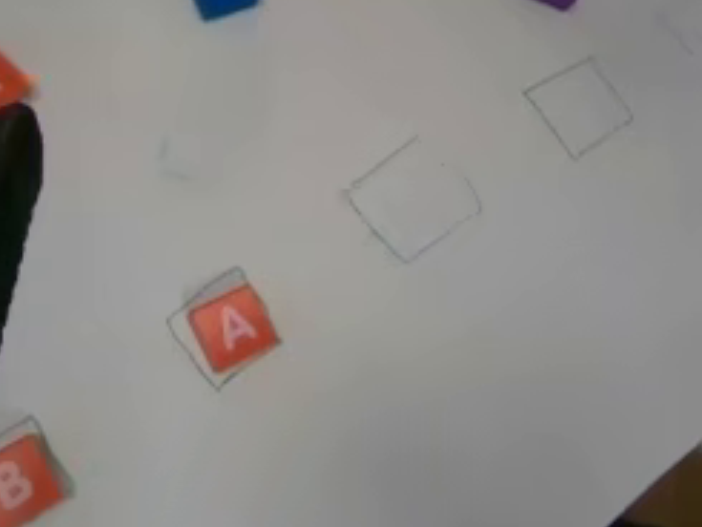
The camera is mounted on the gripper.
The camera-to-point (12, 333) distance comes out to 0.40 metres.
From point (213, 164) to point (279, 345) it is 0.09 metres.
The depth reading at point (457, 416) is 0.45 metres.
